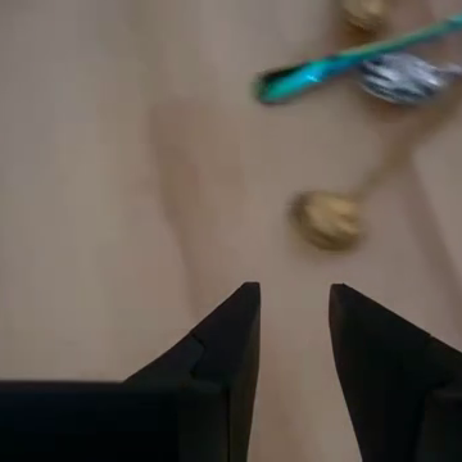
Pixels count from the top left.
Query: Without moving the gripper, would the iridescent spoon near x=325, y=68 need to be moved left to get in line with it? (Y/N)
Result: Y
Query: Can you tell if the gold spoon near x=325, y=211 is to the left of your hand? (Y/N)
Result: N
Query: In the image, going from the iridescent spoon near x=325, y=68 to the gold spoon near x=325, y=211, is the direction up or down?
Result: Down
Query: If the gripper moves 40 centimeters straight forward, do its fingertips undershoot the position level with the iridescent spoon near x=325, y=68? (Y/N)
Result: N
